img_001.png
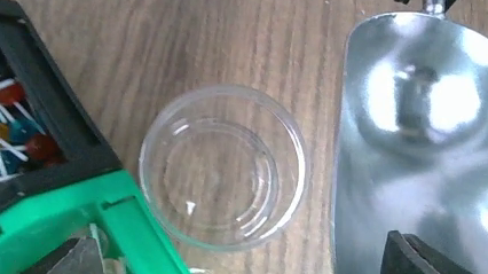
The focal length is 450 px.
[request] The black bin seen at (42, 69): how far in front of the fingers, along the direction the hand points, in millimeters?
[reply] Approximately 158 mm.
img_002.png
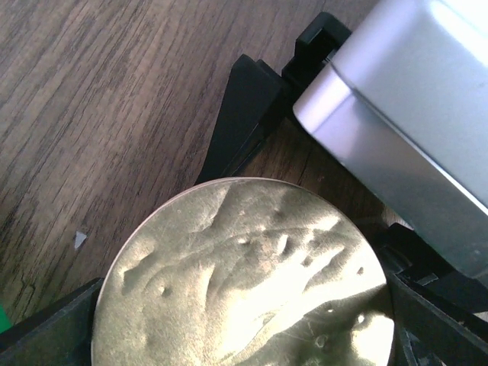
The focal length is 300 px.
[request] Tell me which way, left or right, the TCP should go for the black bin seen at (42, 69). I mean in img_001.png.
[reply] My answer: left.
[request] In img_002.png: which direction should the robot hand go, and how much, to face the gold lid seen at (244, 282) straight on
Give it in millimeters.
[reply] That's 1 mm to the left and 14 mm up.
